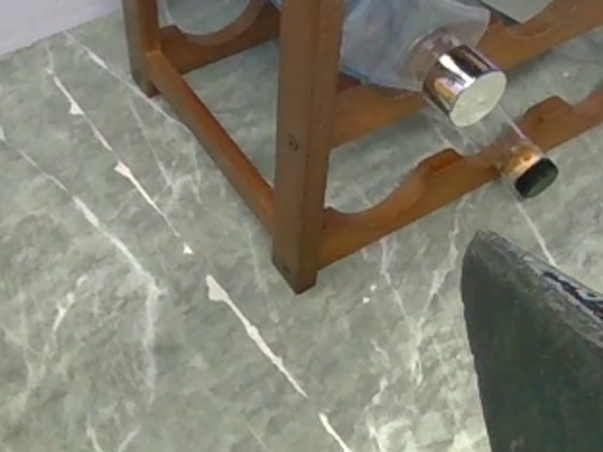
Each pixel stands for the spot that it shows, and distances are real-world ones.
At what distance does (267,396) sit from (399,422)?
7.3cm

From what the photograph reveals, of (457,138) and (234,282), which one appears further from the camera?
(457,138)

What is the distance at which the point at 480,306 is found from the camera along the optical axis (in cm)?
14.0

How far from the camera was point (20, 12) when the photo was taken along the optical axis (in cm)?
63.5

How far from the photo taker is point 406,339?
504mm

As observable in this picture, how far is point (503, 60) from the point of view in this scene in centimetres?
47.6

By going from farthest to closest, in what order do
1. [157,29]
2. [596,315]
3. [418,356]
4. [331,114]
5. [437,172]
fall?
1. [157,29]
2. [437,172]
3. [418,356]
4. [331,114]
5. [596,315]

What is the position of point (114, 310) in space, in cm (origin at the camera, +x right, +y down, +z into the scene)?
(-11.3, 5.0, 50.6)

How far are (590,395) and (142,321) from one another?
0.427 m

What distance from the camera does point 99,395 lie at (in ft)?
1.547

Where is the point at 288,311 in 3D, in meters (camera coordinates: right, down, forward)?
(-0.008, 0.051, 0.511)

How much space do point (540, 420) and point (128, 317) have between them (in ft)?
1.358

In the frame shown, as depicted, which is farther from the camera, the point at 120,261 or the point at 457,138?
the point at 457,138

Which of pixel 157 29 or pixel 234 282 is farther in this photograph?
pixel 157 29

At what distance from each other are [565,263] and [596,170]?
0.297ft

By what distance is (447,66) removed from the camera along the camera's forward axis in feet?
1.273

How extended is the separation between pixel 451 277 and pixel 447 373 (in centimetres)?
6.8

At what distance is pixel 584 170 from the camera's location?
0.596 metres

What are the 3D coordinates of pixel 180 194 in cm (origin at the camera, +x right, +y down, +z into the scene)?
(-8.2, -2.2, 56.5)

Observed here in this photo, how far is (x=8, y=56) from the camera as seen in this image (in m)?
0.643

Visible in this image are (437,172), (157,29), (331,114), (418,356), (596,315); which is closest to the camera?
(596,315)

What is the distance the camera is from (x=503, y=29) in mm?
462
